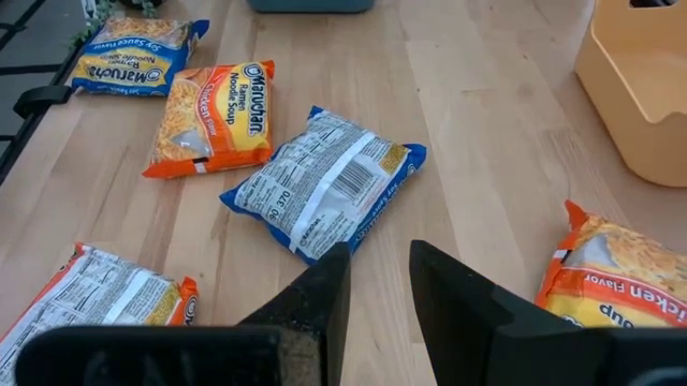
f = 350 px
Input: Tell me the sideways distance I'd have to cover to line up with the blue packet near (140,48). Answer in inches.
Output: left by 9.6 in
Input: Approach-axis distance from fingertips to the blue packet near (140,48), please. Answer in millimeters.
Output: 330 mm
